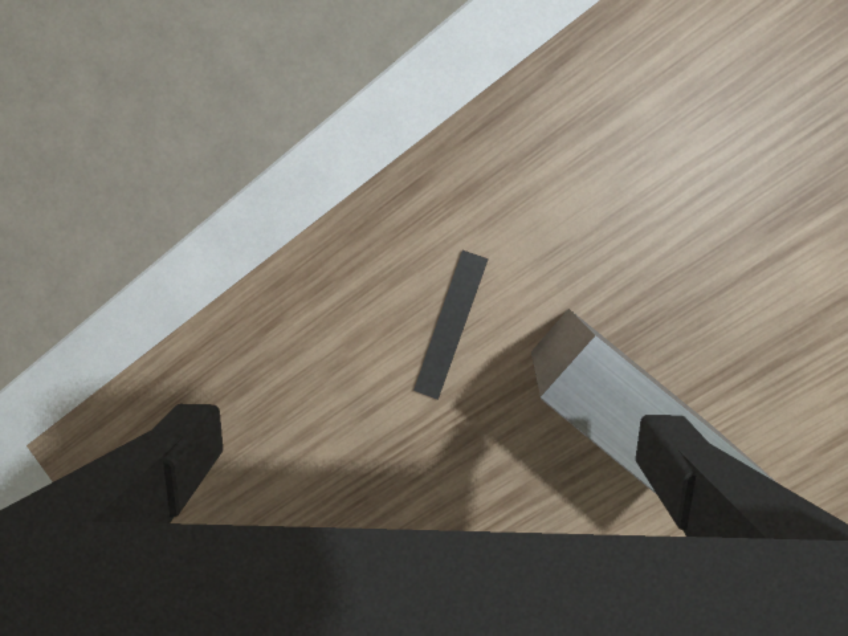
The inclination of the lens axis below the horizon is 79 degrees.
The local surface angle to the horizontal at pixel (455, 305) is 0 degrees.
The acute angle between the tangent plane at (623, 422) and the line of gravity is 90 degrees.
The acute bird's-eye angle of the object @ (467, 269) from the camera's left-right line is 71 degrees.
